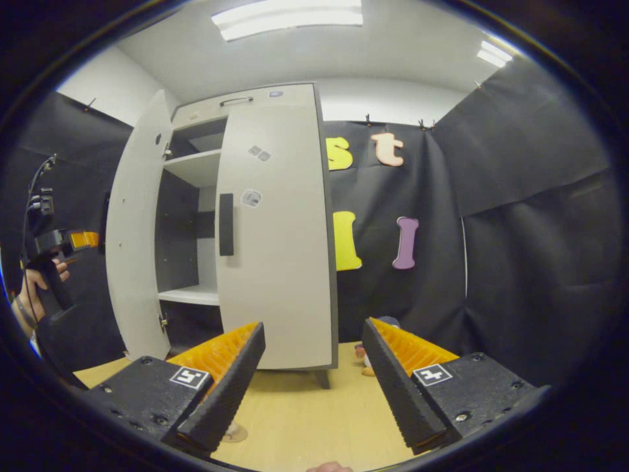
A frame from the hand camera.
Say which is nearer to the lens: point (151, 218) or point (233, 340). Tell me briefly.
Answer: Point (233, 340) is in front.
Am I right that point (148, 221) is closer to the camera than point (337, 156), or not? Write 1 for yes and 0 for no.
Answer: 1
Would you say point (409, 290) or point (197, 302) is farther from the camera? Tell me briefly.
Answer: It would be point (409, 290).
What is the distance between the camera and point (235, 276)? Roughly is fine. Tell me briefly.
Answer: About 17 inches from the camera.
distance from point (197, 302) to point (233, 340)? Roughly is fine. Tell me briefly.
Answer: About 18 inches, straight-line.
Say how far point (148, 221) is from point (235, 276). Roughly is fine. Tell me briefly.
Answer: About 12 inches apart.
